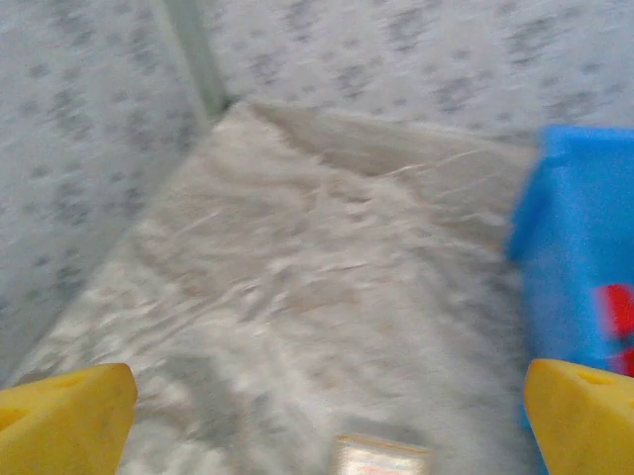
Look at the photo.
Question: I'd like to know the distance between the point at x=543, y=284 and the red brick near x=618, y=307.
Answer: About 77 mm

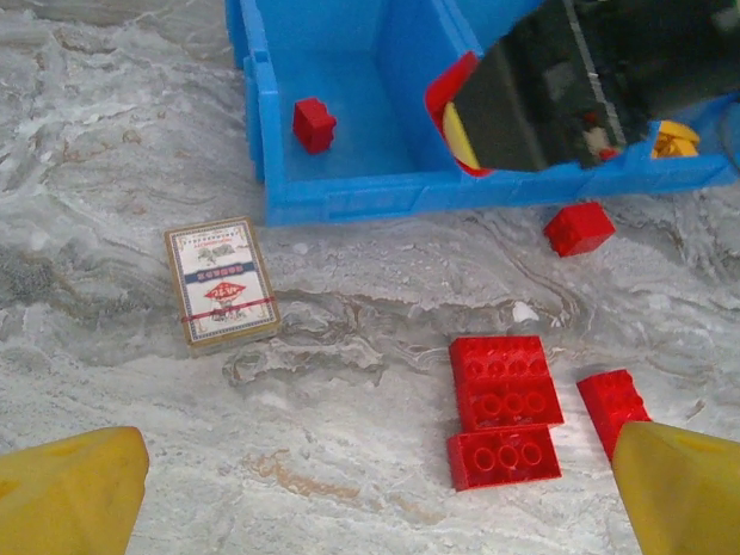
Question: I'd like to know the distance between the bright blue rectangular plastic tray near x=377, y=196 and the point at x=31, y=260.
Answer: About 236 mm

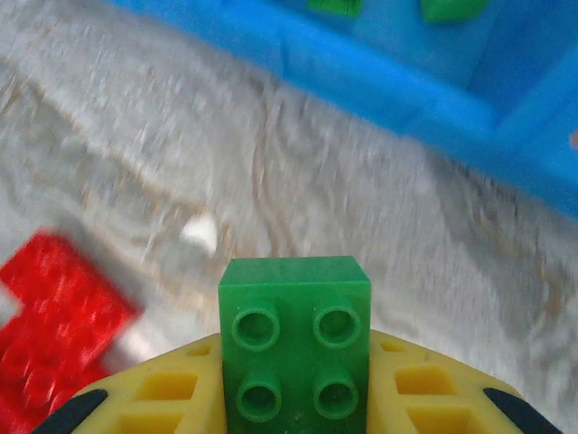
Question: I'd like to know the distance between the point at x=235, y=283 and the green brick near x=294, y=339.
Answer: About 18 mm

